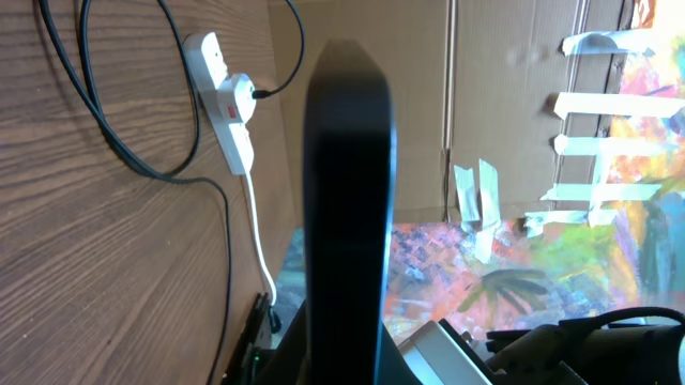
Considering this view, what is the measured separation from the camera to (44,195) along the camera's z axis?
0.712 feet

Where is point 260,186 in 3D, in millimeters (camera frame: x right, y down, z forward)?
(-165, -13, 691)

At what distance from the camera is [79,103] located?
249 mm

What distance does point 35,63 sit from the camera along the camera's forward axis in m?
0.216

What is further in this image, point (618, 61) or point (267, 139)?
point (618, 61)

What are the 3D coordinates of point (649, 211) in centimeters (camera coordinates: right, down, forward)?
(90.0, 5.3, 101.3)

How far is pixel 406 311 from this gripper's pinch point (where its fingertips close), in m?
1.161

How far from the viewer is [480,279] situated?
1.118 m

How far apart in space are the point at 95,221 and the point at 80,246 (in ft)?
0.071

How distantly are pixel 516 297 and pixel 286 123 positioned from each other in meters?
0.925

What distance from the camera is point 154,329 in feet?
1.057

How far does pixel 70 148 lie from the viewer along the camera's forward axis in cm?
23.8

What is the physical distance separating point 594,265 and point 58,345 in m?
1.317

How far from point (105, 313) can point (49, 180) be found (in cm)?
10.9

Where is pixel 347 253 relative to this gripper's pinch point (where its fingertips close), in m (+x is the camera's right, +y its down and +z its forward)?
(0.002, -0.025, -0.043)

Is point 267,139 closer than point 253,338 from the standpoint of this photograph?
No

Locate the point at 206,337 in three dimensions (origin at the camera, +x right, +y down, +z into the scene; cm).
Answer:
(-16.8, 17.7, 42.3)

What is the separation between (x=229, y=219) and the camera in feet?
1.703

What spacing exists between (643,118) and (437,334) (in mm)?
1099

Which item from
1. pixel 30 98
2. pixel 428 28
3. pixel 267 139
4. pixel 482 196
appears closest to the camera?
pixel 30 98

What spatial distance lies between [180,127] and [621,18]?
1008mm

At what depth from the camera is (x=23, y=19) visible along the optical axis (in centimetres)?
21.0

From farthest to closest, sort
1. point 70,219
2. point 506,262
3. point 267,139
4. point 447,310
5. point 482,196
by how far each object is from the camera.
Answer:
point 447,310, point 506,262, point 482,196, point 267,139, point 70,219

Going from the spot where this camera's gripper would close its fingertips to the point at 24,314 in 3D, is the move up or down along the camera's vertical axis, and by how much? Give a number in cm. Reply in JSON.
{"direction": "down", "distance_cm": 3.7}

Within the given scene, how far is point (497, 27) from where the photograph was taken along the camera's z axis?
0.836 meters

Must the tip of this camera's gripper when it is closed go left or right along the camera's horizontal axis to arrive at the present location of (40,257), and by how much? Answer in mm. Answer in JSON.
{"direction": "left", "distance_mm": 186}
